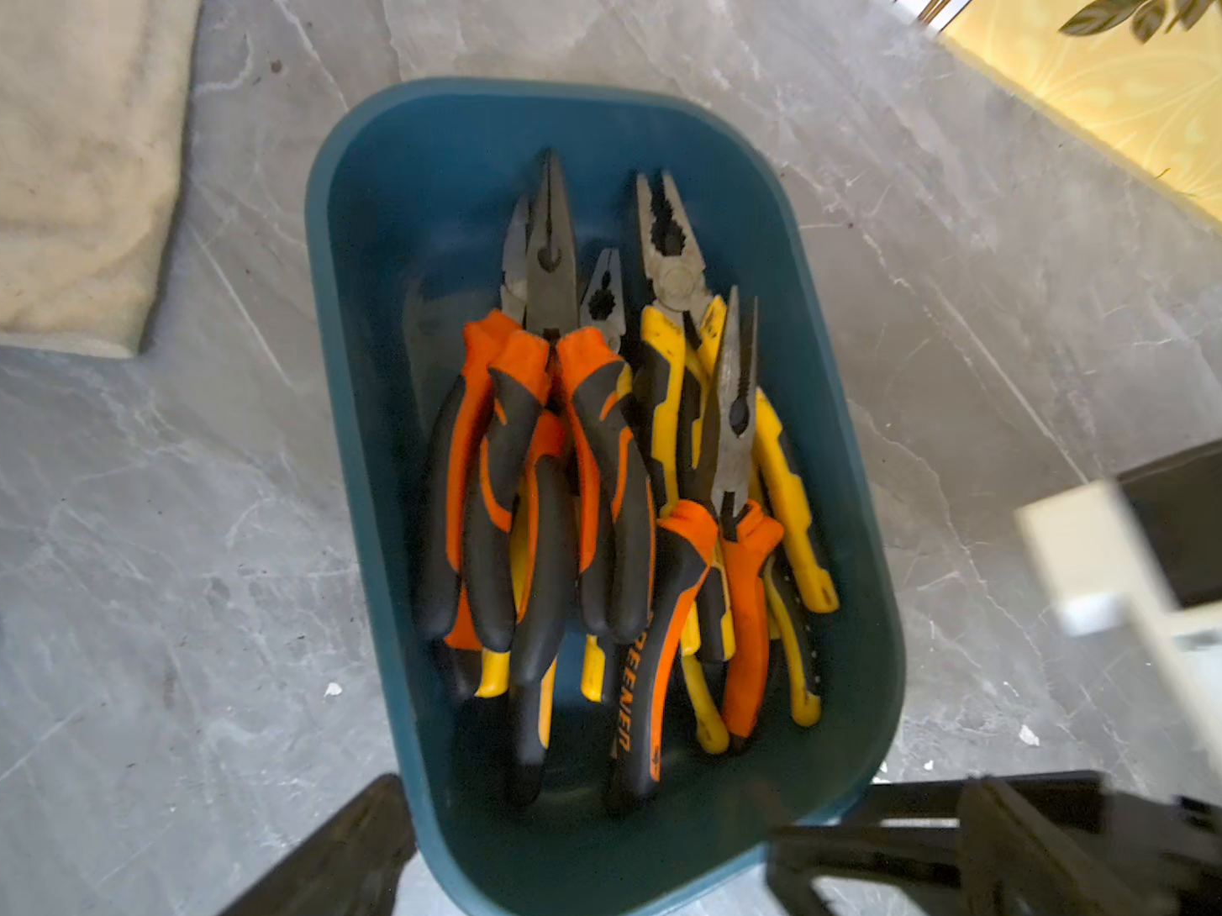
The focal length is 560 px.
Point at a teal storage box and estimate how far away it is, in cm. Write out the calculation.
Pixel: (552, 873)
Edges: (356, 543), (854, 439)
Size in pixels = sqrt((854 - 356)^2 + (543 - 439)^2) = 509 px
True size: about 15.5 cm
Depth = focal length * true size / size in pixels = 560 * 15.5 / 509 = 17.1 cm
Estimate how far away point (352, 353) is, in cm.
15.5
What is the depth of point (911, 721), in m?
0.28
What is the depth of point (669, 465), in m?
0.20
